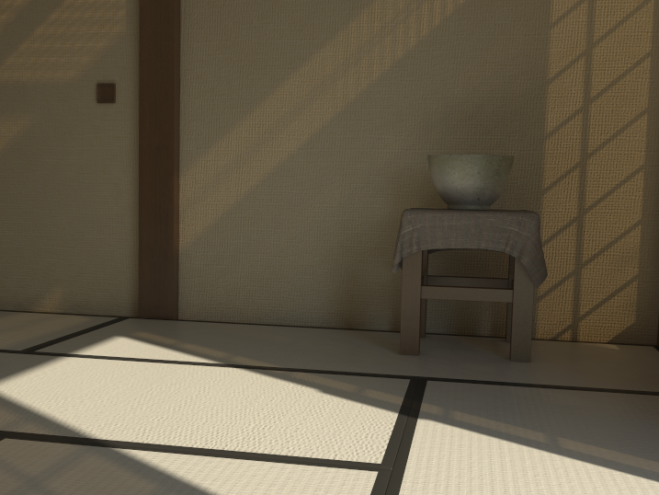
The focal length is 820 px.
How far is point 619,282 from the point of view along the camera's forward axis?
3.79 m

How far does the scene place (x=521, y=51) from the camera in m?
3.81

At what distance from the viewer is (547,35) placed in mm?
3786

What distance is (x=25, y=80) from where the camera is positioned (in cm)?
425

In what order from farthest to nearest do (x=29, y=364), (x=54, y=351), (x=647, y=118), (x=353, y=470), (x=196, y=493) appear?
(x=647, y=118) > (x=54, y=351) > (x=29, y=364) > (x=353, y=470) > (x=196, y=493)

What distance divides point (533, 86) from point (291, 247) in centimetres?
137

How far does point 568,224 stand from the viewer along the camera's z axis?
12.5 ft

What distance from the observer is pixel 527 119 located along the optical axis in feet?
12.5

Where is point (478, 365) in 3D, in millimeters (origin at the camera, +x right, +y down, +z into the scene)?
(572, 455, 3148)

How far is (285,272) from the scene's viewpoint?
406 centimetres

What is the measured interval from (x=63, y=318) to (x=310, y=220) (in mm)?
1328

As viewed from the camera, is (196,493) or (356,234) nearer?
(196,493)

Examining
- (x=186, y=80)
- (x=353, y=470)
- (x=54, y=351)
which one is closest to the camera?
(x=353, y=470)

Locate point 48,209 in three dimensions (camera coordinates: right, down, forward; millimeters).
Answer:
(-1488, -202, 4266)

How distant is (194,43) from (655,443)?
2.88 metres

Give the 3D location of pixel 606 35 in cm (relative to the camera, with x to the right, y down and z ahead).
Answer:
(124, -95, 375)

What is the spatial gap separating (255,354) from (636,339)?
1795mm

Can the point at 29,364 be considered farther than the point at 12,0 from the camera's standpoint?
No

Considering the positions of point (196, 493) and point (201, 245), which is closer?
point (196, 493)

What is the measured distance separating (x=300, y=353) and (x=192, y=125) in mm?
1440

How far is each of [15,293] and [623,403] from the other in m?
3.15

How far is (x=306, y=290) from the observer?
4.05 meters

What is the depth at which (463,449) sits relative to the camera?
2.08 metres
